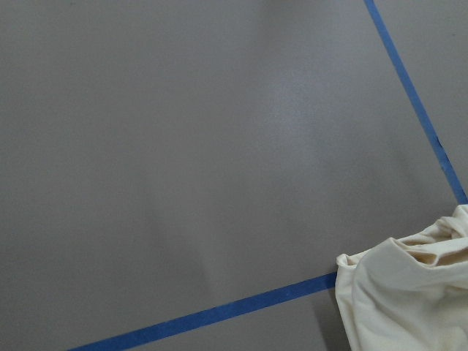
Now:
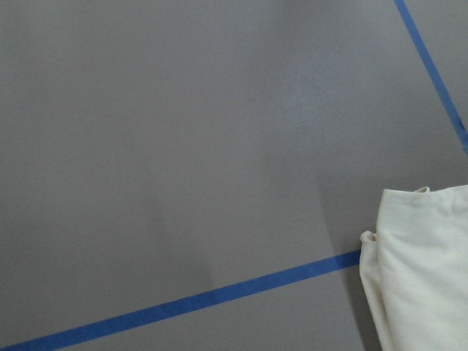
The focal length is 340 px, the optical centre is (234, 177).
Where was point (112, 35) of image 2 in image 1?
[89, 56]
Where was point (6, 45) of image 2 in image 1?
out of view
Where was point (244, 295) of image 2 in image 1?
[219, 320]
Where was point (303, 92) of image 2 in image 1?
[280, 112]
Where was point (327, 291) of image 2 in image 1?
[303, 315]
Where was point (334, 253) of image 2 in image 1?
[310, 276]
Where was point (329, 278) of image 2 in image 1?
[305, 302]
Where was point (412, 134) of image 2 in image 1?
[390, 154]
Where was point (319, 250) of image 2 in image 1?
[295, 273]
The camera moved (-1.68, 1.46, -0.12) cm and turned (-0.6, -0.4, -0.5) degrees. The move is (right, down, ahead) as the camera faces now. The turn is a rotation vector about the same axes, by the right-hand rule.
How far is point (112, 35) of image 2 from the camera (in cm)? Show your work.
Same point in image 1: (89, 56)
Lens distortion: small
Corrected for the turn = (89, 56) rotated by (0.6, 0.4, 0.5) degrees = (92, 51)
Parallax in x = 92 - 112 = -20 px
Pixels from centre = 92 - 234 = -142 px
Depth = (focal length · move right - pixels from centre · move ahead) / parallax = (340 · (-1.68) - (-142) · (-0.12)) / (-20) = (-571.2 - 17.04) / (-20) = -588.24 / (-20) = 29.4 cm
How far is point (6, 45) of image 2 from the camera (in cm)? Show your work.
Same point in image 1: out of view, so can't triangulate
Depth by eye ≈ 27.6 cm
